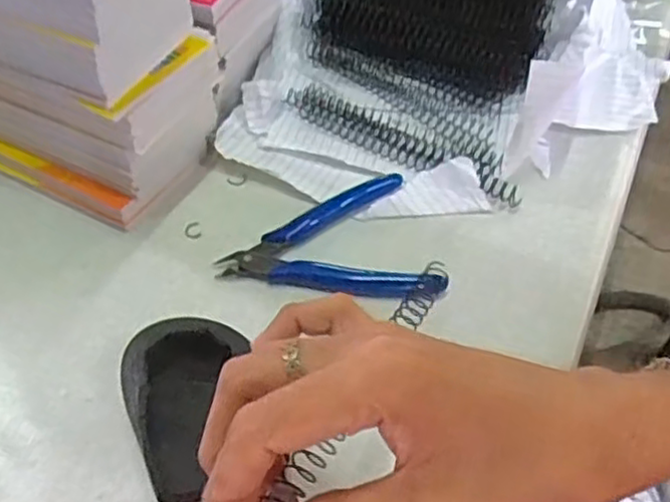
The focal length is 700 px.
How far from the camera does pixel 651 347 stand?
4.067 feet

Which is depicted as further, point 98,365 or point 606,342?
point 606,342

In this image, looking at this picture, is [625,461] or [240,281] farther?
[240,281]

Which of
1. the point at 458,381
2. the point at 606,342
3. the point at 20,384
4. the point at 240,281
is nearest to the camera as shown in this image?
the point at 458,381

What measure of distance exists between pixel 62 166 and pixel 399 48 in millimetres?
243

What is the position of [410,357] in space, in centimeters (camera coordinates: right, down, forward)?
(2.2, 3.2, 20.9)

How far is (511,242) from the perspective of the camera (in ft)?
1.357

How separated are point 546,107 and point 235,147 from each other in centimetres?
19.3

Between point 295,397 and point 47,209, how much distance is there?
279mm

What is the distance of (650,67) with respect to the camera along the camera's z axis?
1.588 ft

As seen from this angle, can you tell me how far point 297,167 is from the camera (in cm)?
44.5

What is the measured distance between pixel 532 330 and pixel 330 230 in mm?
126

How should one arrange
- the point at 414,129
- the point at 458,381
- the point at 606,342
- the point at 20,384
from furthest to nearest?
1. the point at 606,342
2. the point at 414,129
3. the point at 20,384
4. the point at 458,381

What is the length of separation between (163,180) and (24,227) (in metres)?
0.087

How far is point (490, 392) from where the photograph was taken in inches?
8.38

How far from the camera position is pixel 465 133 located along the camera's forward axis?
0.465 meters

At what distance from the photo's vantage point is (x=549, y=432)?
0.704 ft

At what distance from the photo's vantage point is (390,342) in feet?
0.697

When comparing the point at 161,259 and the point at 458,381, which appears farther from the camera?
the point at 161,259

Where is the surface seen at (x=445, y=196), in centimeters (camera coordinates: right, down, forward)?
(6.7, -3.3, 42.8)

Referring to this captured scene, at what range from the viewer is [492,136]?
46.1cm

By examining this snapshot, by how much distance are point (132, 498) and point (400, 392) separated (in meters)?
0.167

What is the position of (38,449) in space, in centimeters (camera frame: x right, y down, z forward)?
(-13.8, 9.3, 32.7)
